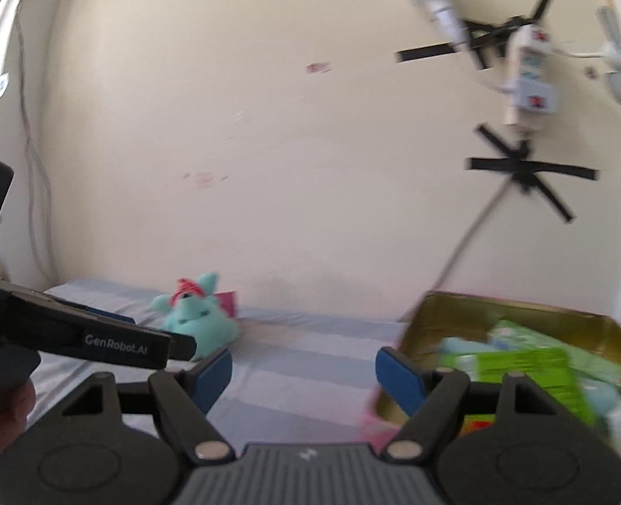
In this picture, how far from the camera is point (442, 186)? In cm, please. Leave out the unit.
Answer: 42.9
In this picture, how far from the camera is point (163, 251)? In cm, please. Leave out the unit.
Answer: 58.0
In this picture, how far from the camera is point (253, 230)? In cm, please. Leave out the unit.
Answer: 52.0
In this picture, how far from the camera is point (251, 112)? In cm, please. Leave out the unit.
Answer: 47.3
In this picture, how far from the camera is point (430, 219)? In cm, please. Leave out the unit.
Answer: 44.4
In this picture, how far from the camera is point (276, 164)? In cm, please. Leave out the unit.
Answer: 48.4
